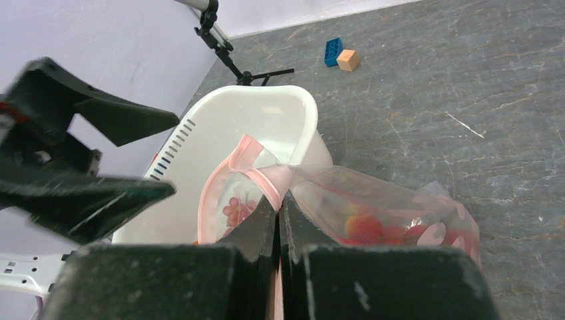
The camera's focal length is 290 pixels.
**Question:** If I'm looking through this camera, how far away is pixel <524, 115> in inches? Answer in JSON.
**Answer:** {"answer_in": 15.0}

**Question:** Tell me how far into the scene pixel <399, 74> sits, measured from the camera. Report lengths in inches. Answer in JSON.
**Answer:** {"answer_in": 20.6}

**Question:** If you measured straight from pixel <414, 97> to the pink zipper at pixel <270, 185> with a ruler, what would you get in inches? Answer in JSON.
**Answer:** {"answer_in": 17.1}

